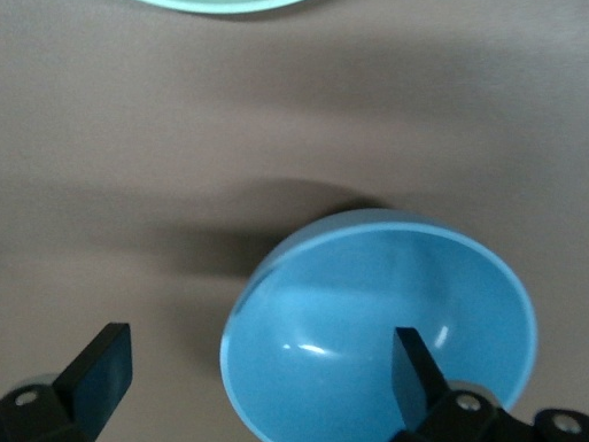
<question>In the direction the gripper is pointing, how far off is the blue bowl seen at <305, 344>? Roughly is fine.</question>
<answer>8 cm</answer>
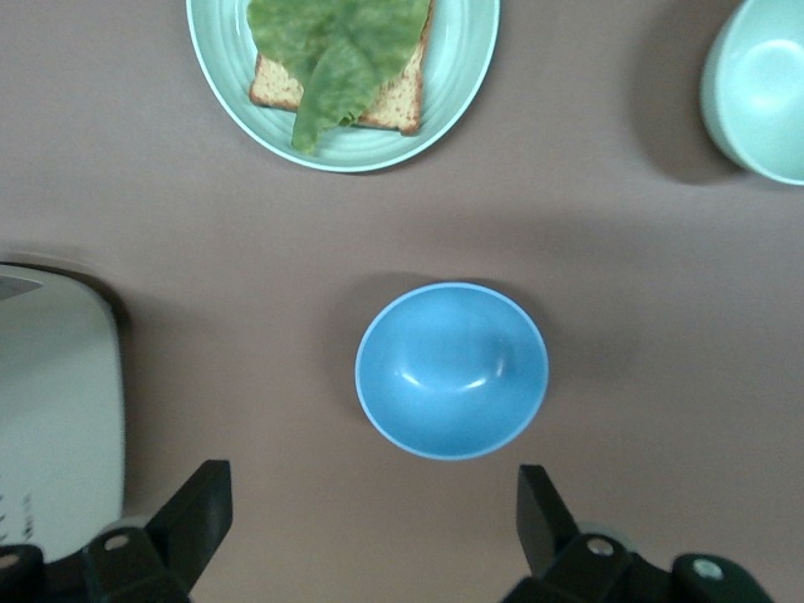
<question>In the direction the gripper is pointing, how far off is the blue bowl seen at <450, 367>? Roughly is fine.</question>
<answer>23 cm</answer>
